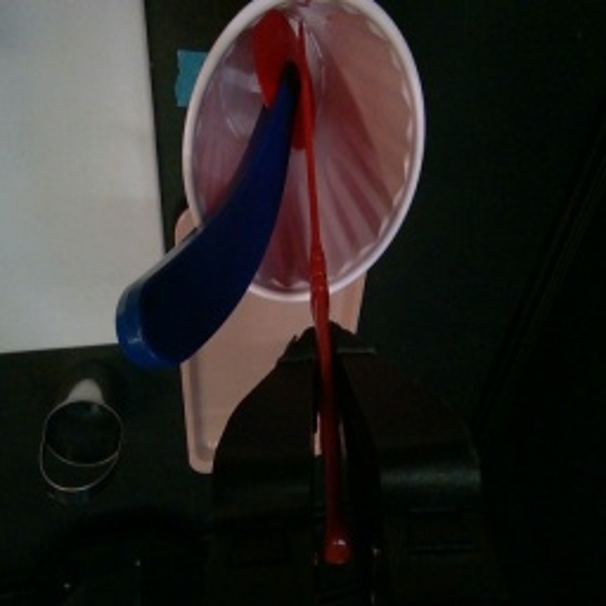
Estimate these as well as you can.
- more distant: pixel [20, 559] or pixel [204, 377]: pixel [20, 559]
- pixel [529, 93] distance from viewpoint (cm): 26.9
- estimated depth of pixel [356, 365] (cm): 10.5
- pixel [368, 169] depth estimate (cm): 18.2
- far object pixel [394, 351] vs pixel [20, 294]: pixel [394, 351]
